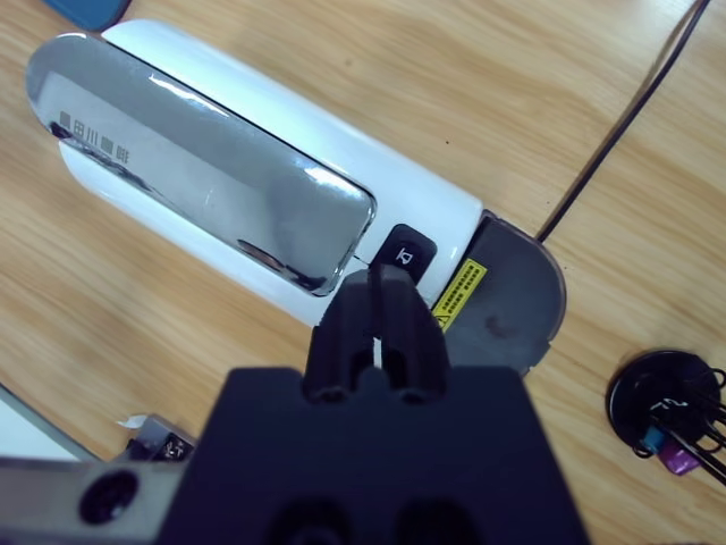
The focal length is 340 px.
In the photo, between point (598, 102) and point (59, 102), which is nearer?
point (59, 102)

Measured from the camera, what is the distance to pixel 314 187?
5.41 inches

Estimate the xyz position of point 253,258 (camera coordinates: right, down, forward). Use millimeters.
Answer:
(-52, -13, 147)

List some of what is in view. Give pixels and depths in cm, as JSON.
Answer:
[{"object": "chrome lid", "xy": [204, 170], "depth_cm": 14.1}, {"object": "black button", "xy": [406, 250], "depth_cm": 13.5}]

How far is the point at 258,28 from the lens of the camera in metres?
0.34

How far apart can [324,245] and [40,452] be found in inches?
23.40

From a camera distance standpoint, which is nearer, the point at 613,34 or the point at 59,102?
the point at 59,102

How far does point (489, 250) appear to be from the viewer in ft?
0.59

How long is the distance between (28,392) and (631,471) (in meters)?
0.75

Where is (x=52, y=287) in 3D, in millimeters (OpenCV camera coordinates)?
(-396, -1, 409)

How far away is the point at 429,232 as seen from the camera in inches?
5.33

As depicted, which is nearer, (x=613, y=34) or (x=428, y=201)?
(x=428, y=201)

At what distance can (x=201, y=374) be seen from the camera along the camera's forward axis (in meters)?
0.40

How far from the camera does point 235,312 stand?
0.39 meters

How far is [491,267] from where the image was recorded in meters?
0.18

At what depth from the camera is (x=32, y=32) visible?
366 mm

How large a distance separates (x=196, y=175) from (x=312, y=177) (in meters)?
0.05

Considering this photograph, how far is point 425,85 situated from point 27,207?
0.49 m
